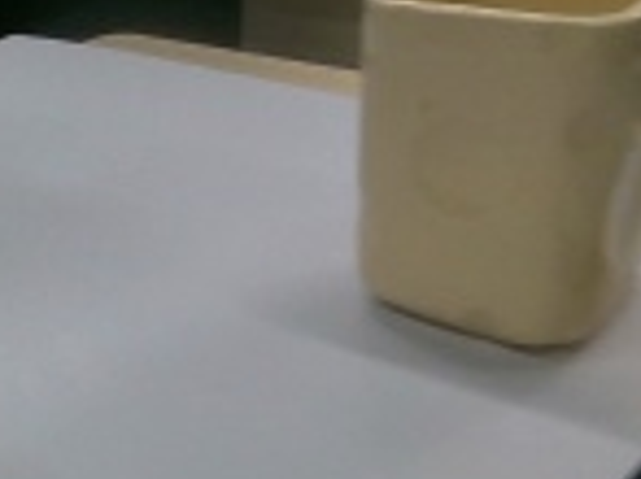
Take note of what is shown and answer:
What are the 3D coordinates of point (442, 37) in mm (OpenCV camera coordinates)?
(33, -57, 285)

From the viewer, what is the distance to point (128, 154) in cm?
47.3

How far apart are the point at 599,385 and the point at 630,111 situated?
0.270 ft

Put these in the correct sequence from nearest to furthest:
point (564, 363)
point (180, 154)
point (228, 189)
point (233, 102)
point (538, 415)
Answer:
1. point (538, 415)
2. point (564, 363)
3. point (228, 189)
4. point (180, 154)
5. point (233, 102)

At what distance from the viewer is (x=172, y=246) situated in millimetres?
388

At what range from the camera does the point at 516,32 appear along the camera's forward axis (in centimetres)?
27.3

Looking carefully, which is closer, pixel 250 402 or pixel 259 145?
pixel 250 402

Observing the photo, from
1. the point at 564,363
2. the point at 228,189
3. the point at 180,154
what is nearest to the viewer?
the point at 564,363

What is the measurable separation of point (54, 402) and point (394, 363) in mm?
110

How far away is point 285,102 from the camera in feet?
1.746

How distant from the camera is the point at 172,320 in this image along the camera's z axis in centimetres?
33.7

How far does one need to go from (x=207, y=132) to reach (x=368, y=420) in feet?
0.807

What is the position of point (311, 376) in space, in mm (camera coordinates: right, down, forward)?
(-4, 44, 308)

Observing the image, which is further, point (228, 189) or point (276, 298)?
point (228, 189)

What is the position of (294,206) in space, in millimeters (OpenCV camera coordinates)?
(-13, -14, 416)

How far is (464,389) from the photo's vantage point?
303mm

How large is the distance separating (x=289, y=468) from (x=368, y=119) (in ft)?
0.378

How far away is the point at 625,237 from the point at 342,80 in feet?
1.151

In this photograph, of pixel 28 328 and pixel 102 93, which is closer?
pixel 28 328

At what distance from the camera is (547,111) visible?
10.93 inches

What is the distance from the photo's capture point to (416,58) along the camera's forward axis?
0.293 m

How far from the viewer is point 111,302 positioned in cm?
34.7

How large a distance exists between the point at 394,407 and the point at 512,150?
0.083m
